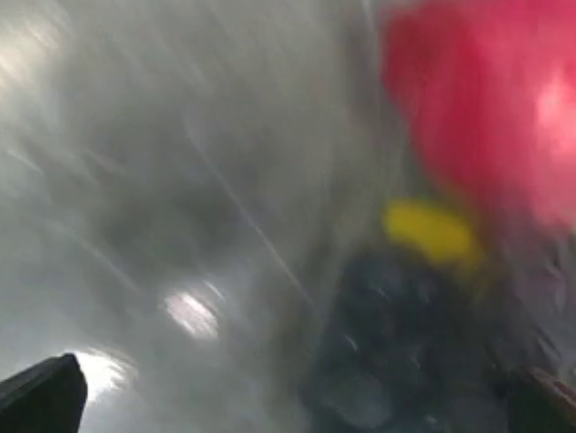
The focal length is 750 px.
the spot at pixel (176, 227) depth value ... 0.257m
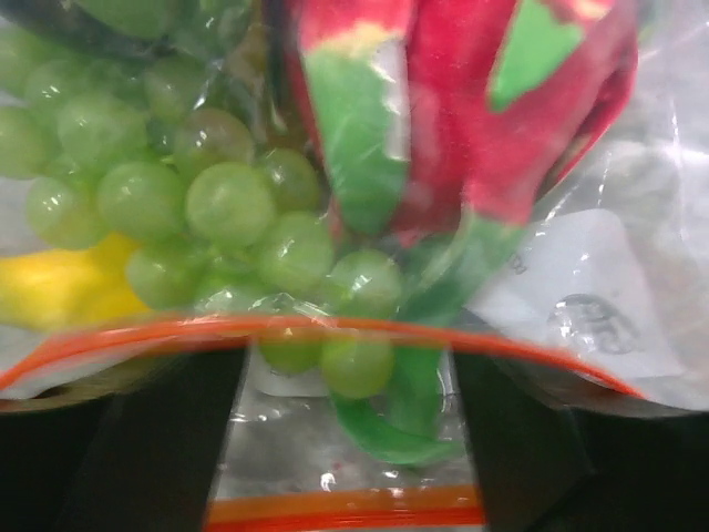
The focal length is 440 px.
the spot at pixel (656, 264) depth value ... 0.147m
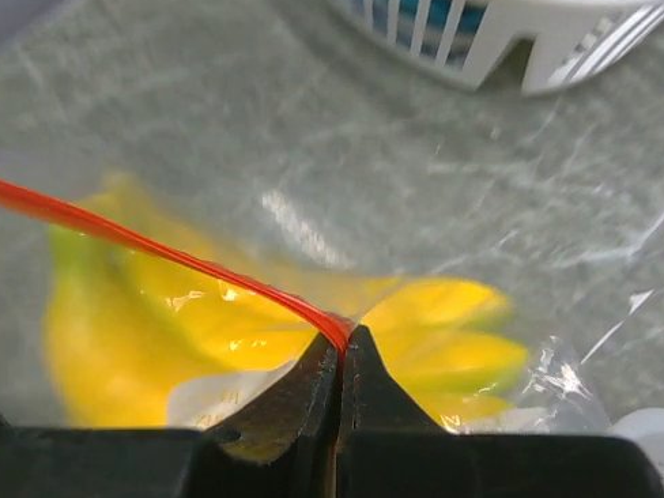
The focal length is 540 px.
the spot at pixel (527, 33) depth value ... 0.344m
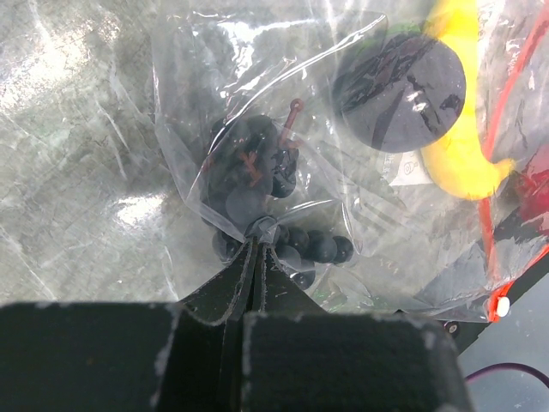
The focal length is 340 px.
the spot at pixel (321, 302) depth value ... 0.268m
